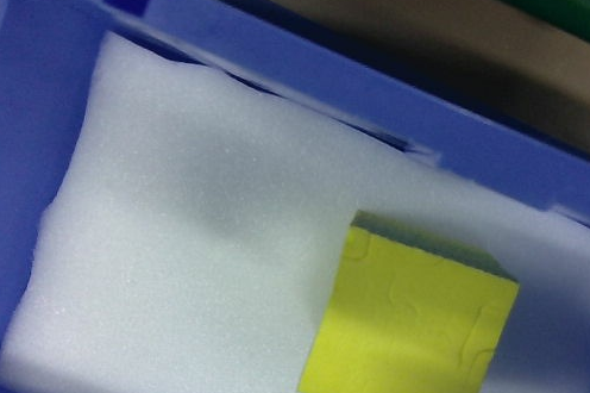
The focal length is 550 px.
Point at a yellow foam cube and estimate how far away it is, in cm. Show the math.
Position in the image: (406, 341)
Edge pixels: (328, 307), (487, 366)
Size in pixels = sqrt((487 - 328)**2 + (366 - 307)**2) = 170 px
Actual size ~ 5.9 cm
Distance from the camera = focal length * actual size / size in pixels = 550 * 5.9 / 170 = 19.1 cm
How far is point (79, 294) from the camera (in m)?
0.252
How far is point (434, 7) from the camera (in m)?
0.255
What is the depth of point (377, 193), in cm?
24.1
